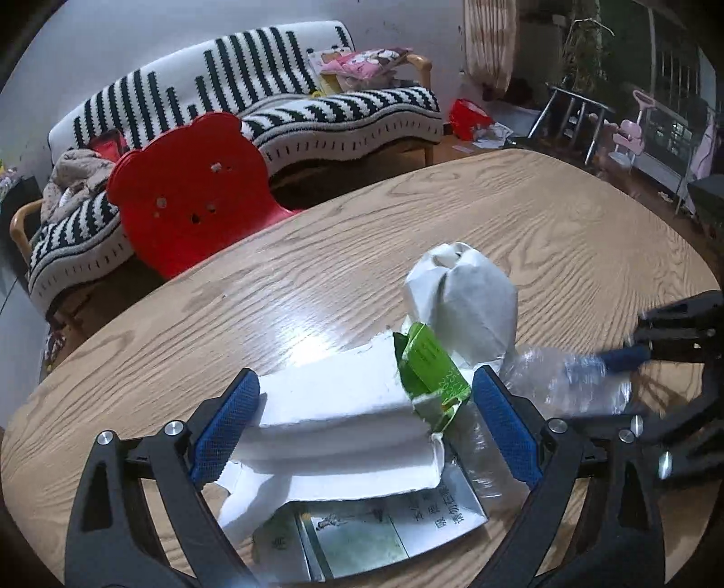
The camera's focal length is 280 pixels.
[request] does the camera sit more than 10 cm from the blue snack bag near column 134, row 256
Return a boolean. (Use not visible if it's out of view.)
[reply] not visible
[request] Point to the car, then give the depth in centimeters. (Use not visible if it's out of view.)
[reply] not visible
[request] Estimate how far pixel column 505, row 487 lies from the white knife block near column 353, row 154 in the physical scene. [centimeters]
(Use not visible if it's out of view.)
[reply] not visible
[request] Find a green wrapper. Give the pixel, then the depth in centimeters. (Use not visible if it's out of view.)
[reply] column 430, row 376, 9.6 cm
[request] Can you see the wooden table? Return a boolean.
[reply] True
